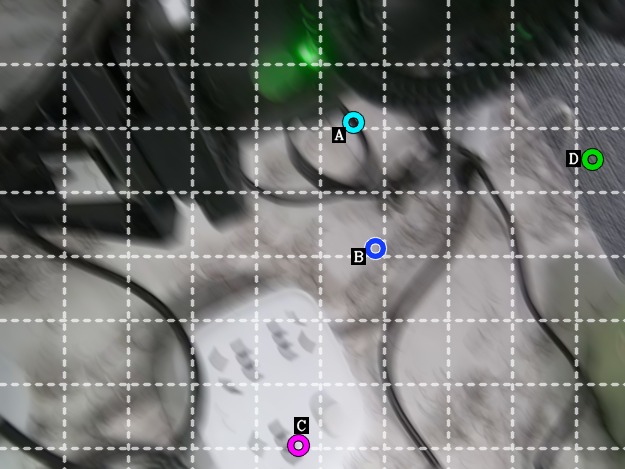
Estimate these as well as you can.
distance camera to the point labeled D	25.7 inches
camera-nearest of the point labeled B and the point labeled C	the point labeled C
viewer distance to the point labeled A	16.1 inches
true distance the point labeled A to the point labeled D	15.4 inches
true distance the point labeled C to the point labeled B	6.6 inches
